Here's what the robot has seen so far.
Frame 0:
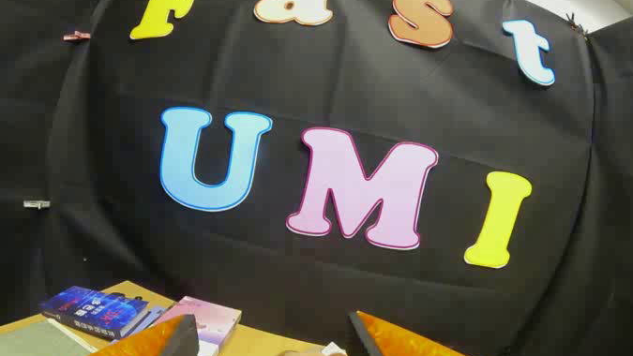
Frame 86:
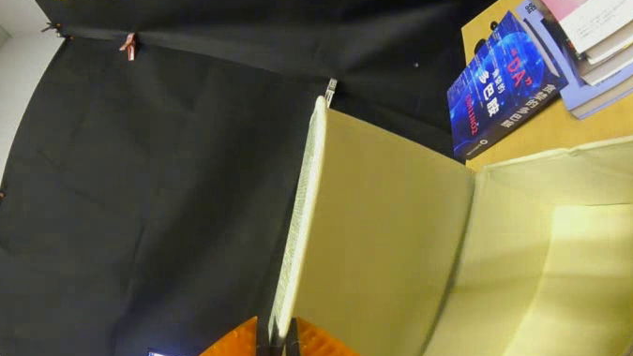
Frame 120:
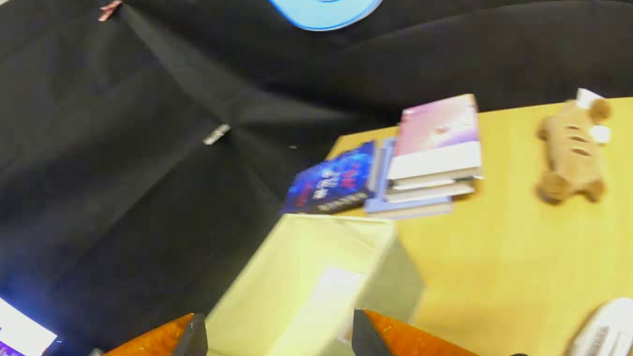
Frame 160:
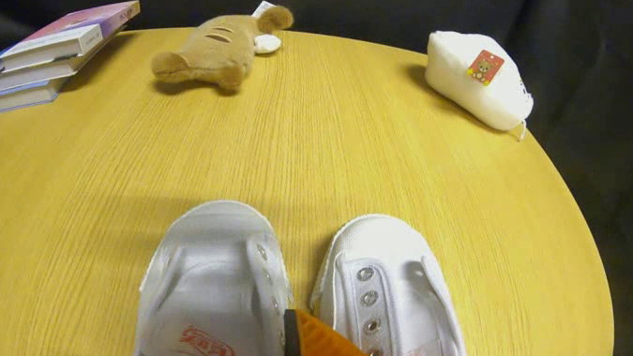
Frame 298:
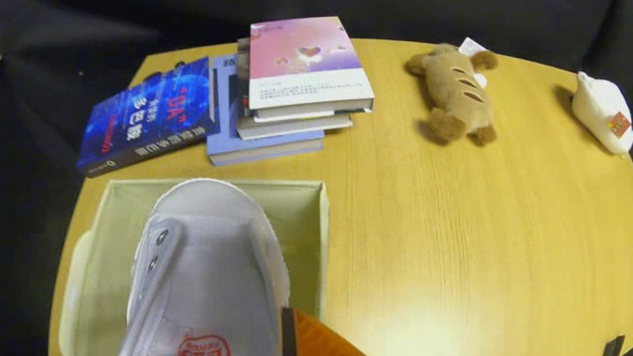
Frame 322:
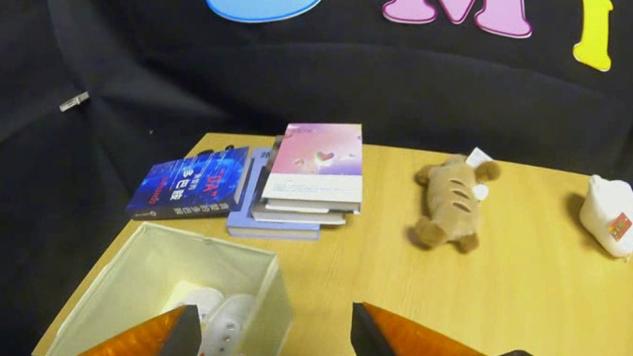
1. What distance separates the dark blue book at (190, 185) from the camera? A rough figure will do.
23 inches
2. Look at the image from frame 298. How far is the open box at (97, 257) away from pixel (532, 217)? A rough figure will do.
21 inches
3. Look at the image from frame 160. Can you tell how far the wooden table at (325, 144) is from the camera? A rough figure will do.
12 inches
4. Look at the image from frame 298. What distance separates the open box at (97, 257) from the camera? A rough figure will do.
8 inches
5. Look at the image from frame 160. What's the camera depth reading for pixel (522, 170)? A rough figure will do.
14 inches
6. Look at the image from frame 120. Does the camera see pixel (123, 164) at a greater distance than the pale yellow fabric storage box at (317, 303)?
yes
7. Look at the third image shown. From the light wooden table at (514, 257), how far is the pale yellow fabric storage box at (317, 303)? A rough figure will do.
13 inches
